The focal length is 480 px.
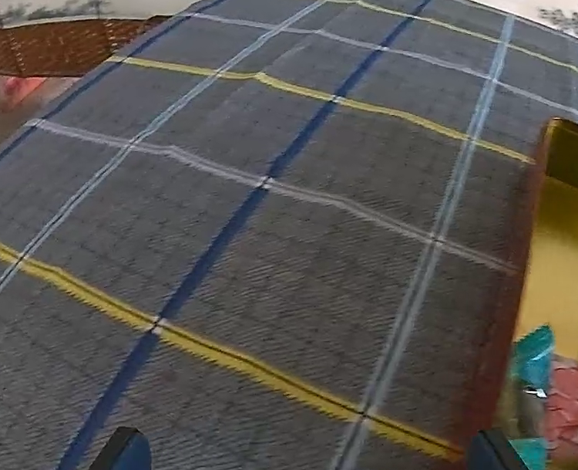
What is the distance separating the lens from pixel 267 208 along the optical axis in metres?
0.264

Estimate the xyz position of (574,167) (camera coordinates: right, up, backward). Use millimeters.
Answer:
(182, 50, -265)

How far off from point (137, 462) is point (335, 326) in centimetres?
13.1

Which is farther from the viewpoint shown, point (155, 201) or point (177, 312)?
point (155, 201)

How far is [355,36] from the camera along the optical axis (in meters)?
0.425

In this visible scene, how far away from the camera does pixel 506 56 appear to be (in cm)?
41.9

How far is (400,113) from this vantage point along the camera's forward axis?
33.2cm

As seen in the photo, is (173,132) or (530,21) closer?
(173,132)

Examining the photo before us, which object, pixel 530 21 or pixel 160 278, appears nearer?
pixel 160 278

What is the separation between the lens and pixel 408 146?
12.01 inches

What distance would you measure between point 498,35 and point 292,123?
30.4 centimetres

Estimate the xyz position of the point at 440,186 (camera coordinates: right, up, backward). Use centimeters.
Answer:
(9.1, 3.1, -27.9)

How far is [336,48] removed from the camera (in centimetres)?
40.6

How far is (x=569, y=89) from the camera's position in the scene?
386 mm

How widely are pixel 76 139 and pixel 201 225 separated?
0.142 m

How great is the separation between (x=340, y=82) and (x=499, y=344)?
0.262m

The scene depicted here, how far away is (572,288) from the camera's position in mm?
226

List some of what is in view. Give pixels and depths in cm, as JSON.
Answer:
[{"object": "pink packet", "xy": [569, 411], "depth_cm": 15.3}, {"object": "teal candy", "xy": [531, 349], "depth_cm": 16.0}]
